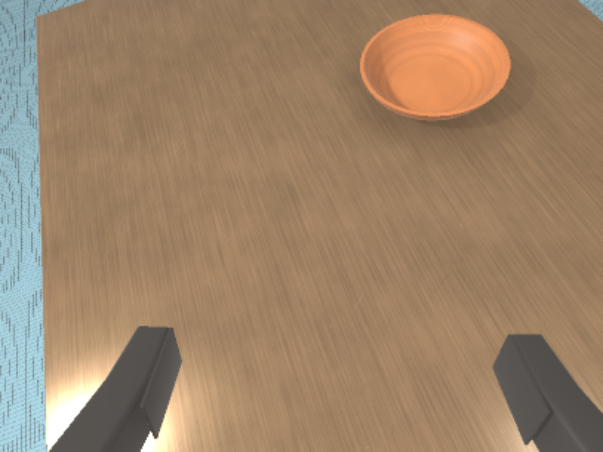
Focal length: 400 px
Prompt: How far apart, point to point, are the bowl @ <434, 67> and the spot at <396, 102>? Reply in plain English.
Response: In the real scene, the bowl @ <434, 67> and the spot at <396, 102> are separated by 2.1 inches, point to point.

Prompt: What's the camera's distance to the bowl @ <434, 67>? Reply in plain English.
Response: In this image, the depth of the bowl @ <434, 67> is roughly 13.4 inches.

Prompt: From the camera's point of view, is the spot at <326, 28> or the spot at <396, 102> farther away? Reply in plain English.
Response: Seen from the camera, of the spot at <396, 102> and the spot at <326, 28> the further one is the spot at <326, 28>.

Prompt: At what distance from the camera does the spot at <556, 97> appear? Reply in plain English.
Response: The spot at <556, 97> lies at roughly 12.3 inches from the camera.

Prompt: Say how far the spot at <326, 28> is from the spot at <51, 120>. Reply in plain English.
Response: The distance separating the spot at <326, 28> and the spot at <51, 120> is roughly 10.9 inches.

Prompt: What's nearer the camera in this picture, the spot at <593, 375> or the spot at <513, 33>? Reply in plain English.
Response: Of the spot at <593, 375> and the spot at <513, 33>, the camera is closer to the spot at <593, 375>.

